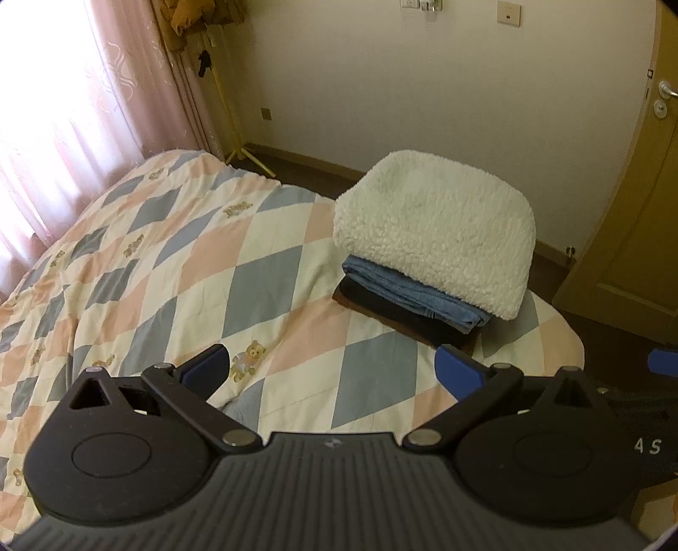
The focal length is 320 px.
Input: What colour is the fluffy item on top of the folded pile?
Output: Creamy white
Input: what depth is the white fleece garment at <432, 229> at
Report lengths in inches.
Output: about 15.4 inches
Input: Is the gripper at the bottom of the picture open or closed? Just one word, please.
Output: Open
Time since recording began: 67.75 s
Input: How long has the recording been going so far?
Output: 67.75 seconds
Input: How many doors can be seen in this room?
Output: One door
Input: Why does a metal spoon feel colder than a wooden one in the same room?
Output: Metal conducts heat away from your hand faster than wood does.
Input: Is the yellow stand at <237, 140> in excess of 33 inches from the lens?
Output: yes
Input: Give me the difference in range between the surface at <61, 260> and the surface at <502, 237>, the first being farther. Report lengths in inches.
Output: about 14.8 inches
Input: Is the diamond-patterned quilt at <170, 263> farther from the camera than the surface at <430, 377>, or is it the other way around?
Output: the diamond-patterned quilt at <170, 263>
